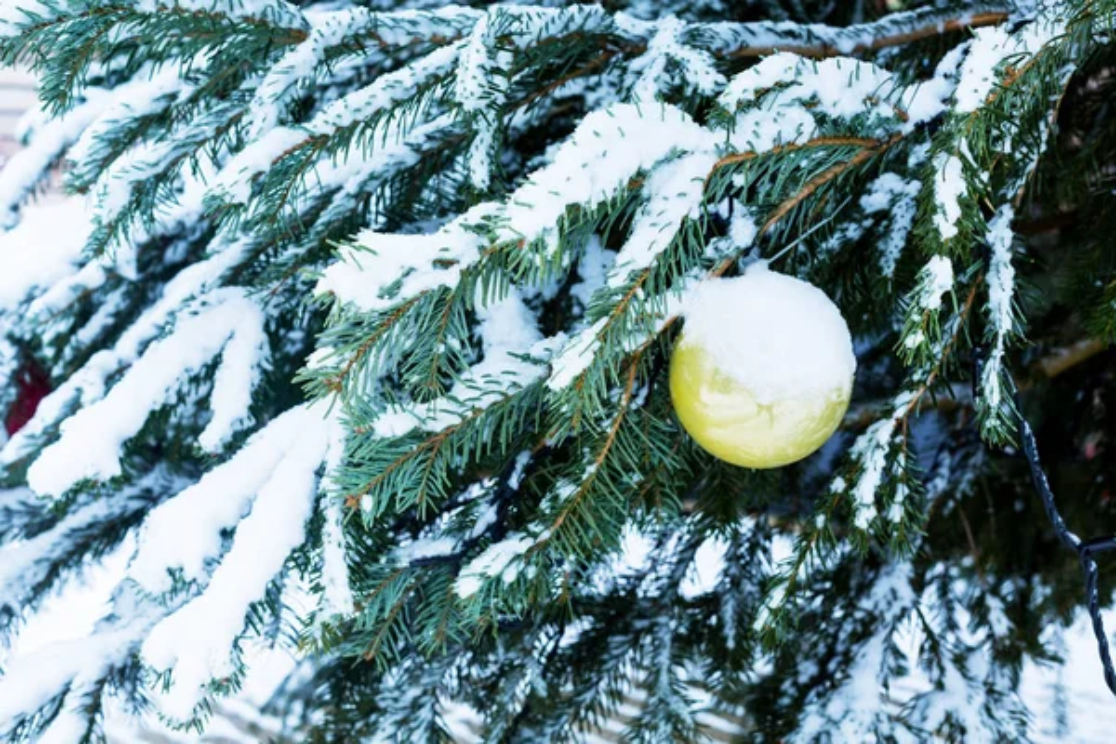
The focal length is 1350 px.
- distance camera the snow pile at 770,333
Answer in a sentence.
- From the viewpoint of this photo, the snow pile at 770,333 is 0.553 metres away.
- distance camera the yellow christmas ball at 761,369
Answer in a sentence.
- From the viewpoint of this photo, the yellow christmas ball at 761,369 is 0.553 metres away.
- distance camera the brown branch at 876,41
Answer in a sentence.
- From the viewpoint of this photo, the brown branch at 876,41 is 0.743 metres away.
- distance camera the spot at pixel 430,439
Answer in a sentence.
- From the viewpoint of this photo, the spot at pixel 430,439 is 0.591 metres away.
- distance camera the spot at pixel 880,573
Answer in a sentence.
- From the viewpoint of this photo, the spot at pixel 880,573 is 0.993 metres away.
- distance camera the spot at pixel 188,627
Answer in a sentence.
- From the viewpoint of this photo, the spot at pixel 188,627 is 0.606 metres away.
